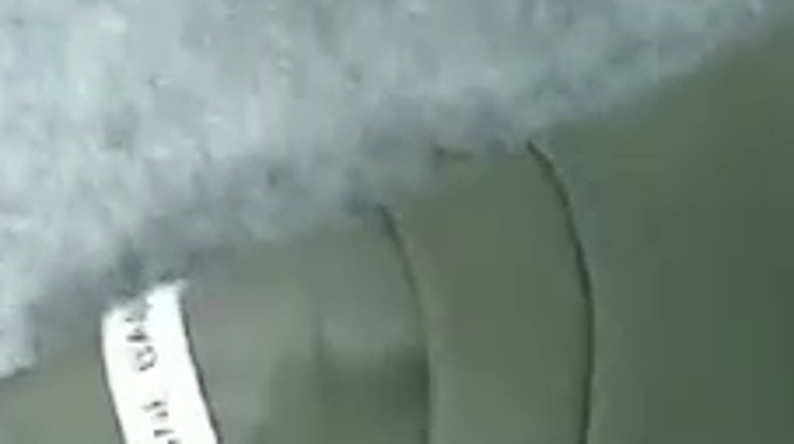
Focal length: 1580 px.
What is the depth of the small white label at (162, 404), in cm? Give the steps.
True size ≈ 1.1 cm
Edge pixels: (118, 416), (203, 395)
Size in pixels = √((203 - 118)² + (416 - 395)²) = 88 px
Depth = focal length · true size / size in pixels = 1580 · 1.1 / 88 = 19.8 cm
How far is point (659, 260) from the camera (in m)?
0.194
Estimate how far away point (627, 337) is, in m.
0.194
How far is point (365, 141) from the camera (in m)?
0.198
